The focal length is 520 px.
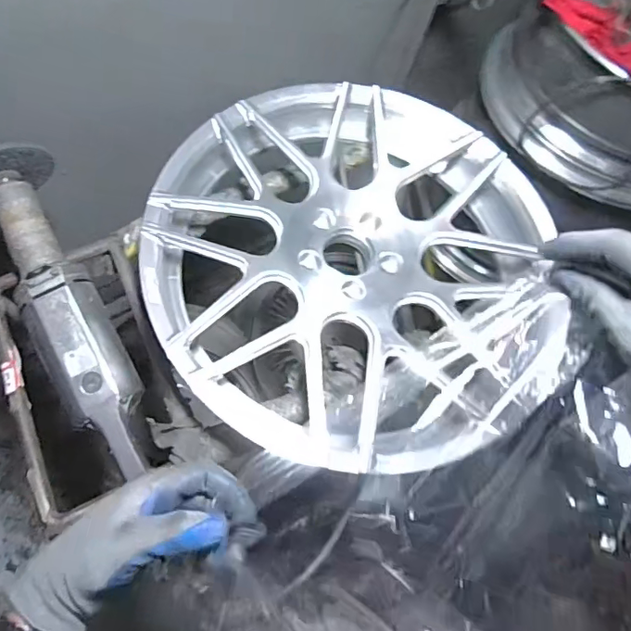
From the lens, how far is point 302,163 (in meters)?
0.68

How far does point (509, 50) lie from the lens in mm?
925

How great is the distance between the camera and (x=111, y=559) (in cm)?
35.1

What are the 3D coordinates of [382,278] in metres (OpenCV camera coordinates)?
(0.075, -0.055, 0.663)

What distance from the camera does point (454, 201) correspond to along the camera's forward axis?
2.284ft

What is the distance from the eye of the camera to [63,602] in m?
0.36

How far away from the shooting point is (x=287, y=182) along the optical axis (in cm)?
73.8

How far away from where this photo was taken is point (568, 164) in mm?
926

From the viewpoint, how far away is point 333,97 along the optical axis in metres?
0.70

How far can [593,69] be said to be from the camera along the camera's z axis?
74.6 cm

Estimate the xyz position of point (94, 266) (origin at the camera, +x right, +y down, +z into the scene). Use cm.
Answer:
(-31.5, -7.3, 68.1)

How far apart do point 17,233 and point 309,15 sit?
0.58 metres

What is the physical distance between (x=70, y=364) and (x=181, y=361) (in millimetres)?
126

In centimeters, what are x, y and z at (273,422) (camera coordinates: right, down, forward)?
(-5.3, 10.7, 58.0)
